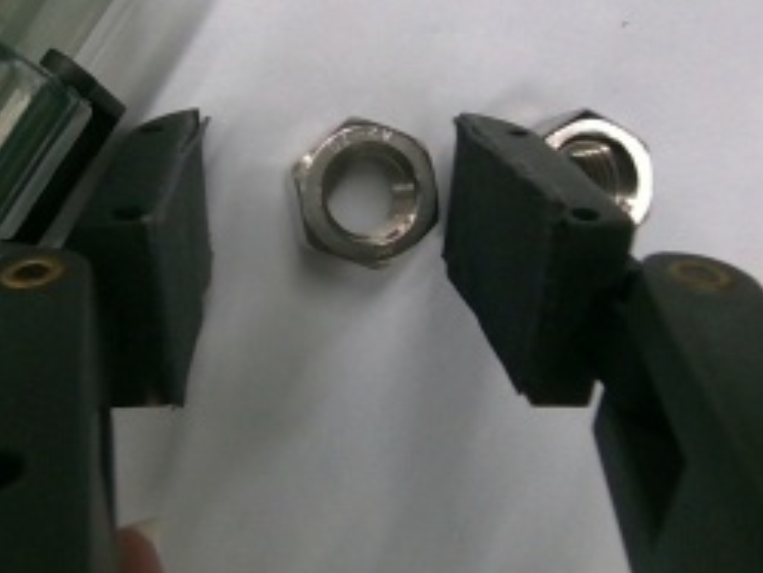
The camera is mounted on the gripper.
**How wide is the nut at (x=360, y=145), for grasping purposes? Answer in inches.**
0.9 inches

